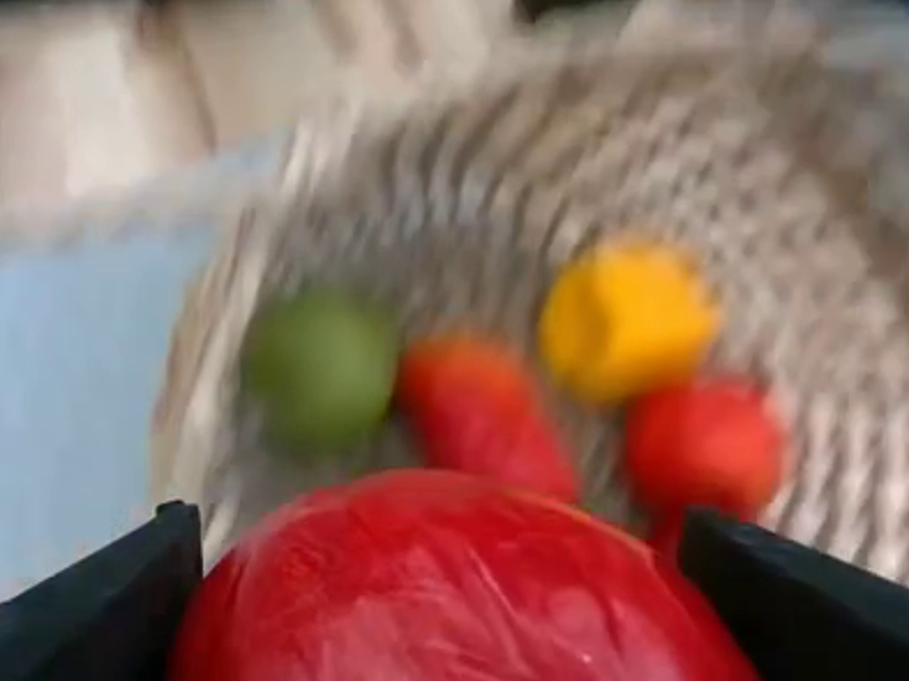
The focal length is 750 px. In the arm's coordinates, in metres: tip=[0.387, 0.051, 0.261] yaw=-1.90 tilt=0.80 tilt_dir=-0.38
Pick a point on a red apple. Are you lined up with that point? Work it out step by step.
Red apple: pixel (469, 656)
Where the gripper would land if it went straight down: (457, 533)
Error right in the picture ~ -0.004 m
Error up in the picture ~ -0.020 m
Picture right, in the arm's axes = (cos(yaw), sin(yaw)) = (cos(-1.90), sin(-1.90)) = (-0.323, -0.946)
Picture up, in the arm's axes = (-sin(yaw), cos(yaw)) = (0.946, -0.323)
Move = error right * picture right + error up * picture up = -0.004 * (-0.323, -0.946) + (-0.020) * (0.946, -0.323) = (-0.018, 0.010) m
Goal = tip + move = (0.387, 0.051) + (-0.018, 0.010) = (0.369, 0.061) m
Length of the move = sqrt((-0.018)**2 + 0.010**2) = 0.021 m
Lined up (within 0.02 m)? 0.021 >= 0.02, so no
